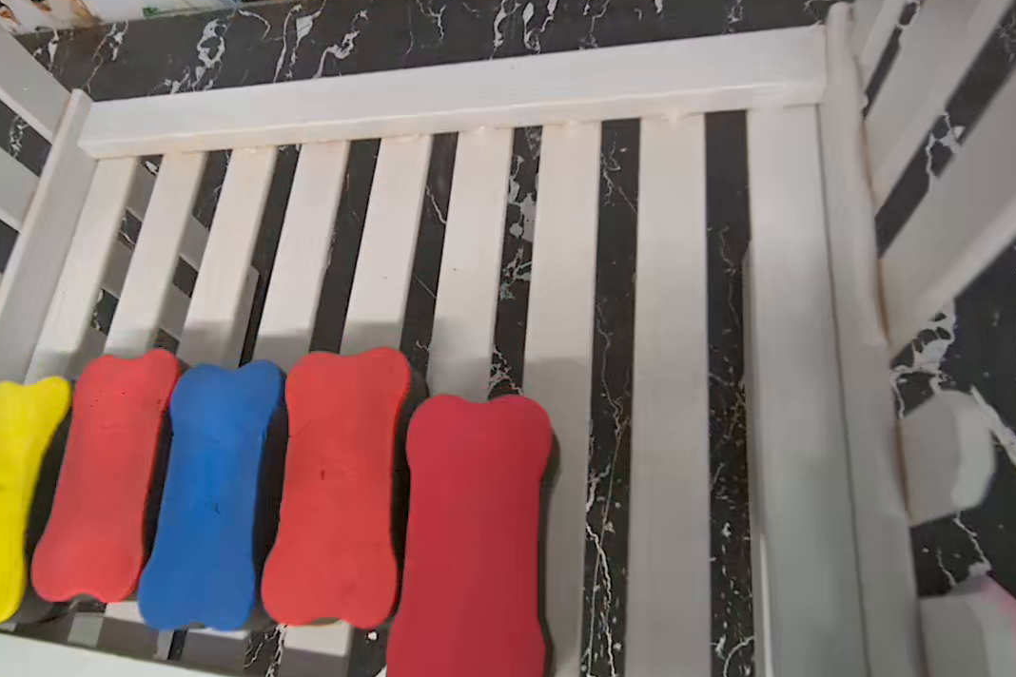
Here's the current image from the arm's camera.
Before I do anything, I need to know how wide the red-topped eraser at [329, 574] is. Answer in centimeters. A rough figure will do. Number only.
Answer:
3
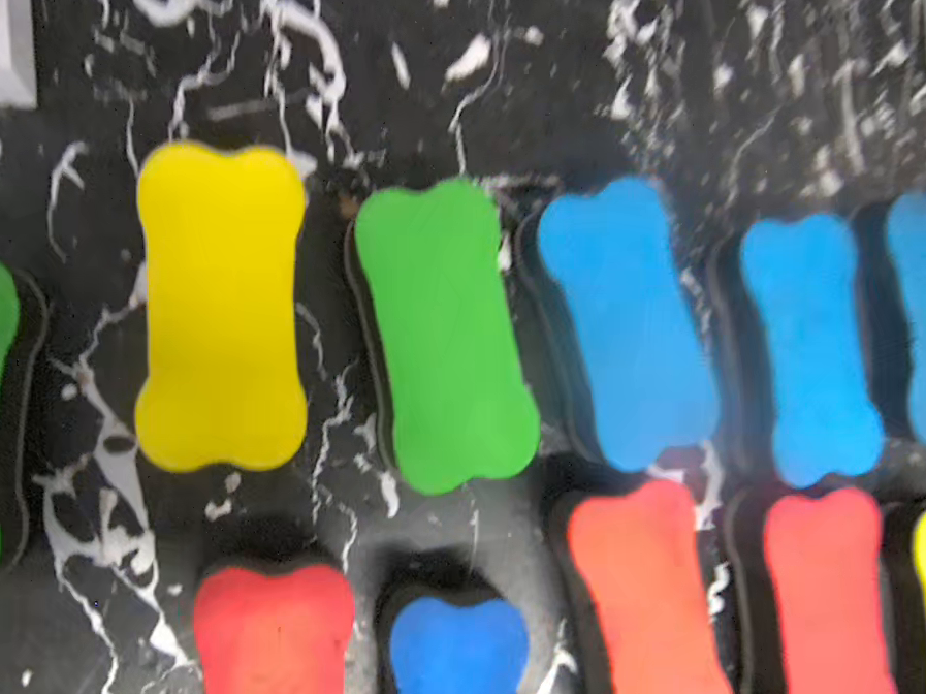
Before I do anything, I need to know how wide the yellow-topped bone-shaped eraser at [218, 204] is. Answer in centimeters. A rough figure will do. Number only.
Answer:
3
